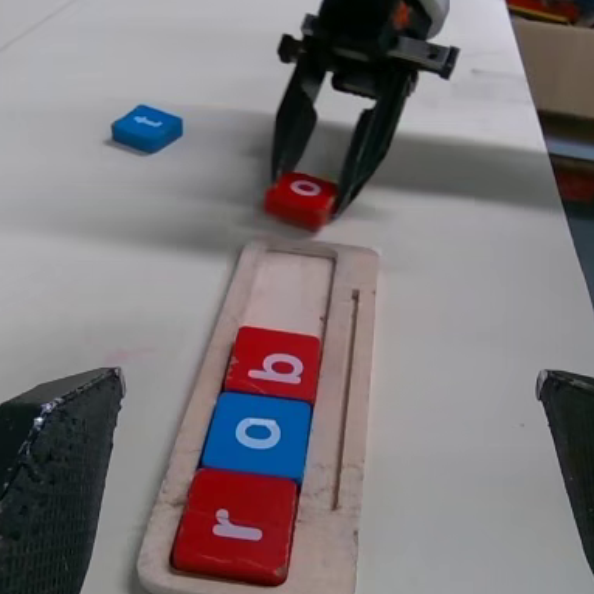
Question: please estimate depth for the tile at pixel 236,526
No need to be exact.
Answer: 17 centimeters

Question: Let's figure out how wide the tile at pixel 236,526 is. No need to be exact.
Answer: 3 centimeters

